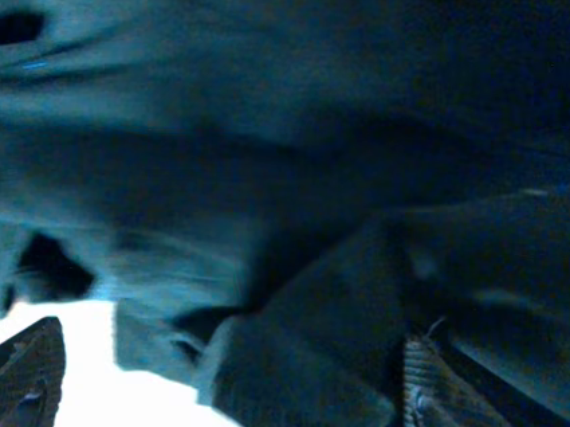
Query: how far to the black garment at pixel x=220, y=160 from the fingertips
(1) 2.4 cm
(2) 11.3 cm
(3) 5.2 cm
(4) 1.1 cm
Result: 3
